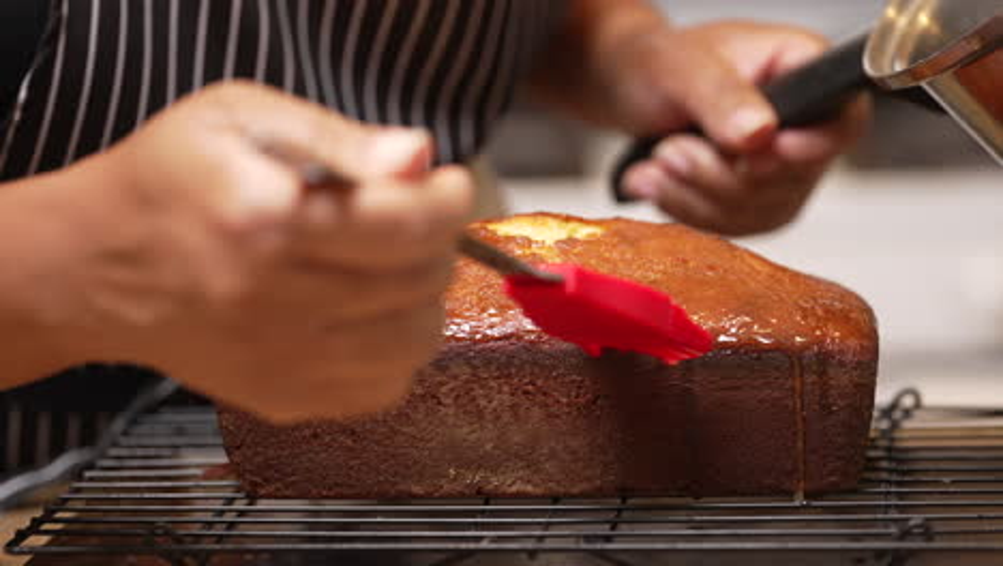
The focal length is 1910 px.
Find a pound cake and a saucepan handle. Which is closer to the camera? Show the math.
Pound cake: at (614, 395), depth ≈ 63.6 cm
Saucepan handle: at (787, 99), depth ≈ 81.9 cm
Compare the depths: 63.6 < 81.9
Closer: pound cake
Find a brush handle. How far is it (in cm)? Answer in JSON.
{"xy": [346, 183], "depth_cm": 45.9}
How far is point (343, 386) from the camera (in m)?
0.489
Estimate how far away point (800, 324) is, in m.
0.632
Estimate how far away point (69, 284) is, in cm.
49.0
